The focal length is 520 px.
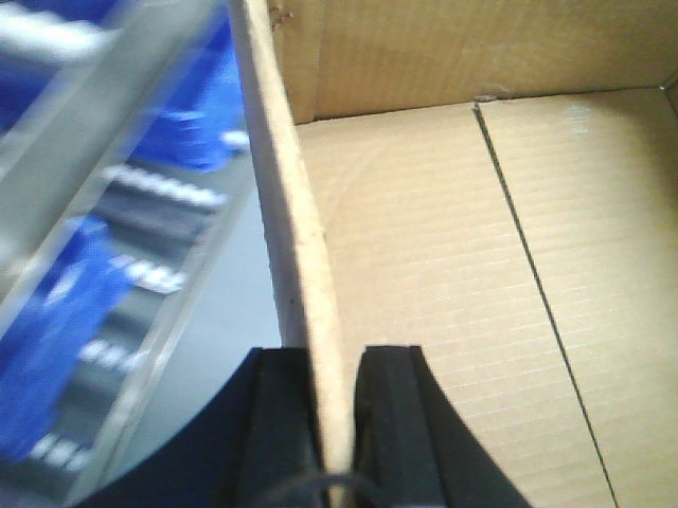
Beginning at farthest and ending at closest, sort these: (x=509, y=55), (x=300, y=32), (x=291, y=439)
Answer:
(x=509, y=55), (x=300, y=32), (x=291, y=439)

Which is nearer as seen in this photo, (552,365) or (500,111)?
(552,365)

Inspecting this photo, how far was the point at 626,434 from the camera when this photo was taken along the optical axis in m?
0.281

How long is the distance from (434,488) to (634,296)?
0.951 ft

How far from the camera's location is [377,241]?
11.97 inches

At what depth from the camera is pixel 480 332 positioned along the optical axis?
11.10 inches

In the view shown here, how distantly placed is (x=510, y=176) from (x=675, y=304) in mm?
126

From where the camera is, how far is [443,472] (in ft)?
0.236

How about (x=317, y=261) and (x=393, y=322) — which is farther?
(x=393, y=322)

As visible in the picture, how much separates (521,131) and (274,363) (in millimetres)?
281

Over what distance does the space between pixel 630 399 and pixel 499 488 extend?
0.268m

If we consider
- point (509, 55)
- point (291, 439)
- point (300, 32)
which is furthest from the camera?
point (509, 55)

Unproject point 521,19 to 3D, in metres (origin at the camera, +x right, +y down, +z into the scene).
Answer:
(0.108, -0.118, 0.292)

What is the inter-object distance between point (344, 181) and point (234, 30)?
0.575 ft

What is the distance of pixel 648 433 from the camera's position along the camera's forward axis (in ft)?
0.935

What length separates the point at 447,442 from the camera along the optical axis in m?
0.078

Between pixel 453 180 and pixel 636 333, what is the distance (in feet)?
0.438

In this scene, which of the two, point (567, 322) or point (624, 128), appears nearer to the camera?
point (567, 322)

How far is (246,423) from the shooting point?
0.274ft

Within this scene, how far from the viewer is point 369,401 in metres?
0.085

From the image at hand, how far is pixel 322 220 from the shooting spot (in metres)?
0.320

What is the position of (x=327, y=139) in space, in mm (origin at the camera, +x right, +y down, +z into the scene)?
(1, -57, 321)

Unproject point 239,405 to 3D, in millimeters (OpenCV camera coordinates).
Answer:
(-14, 29, 87)
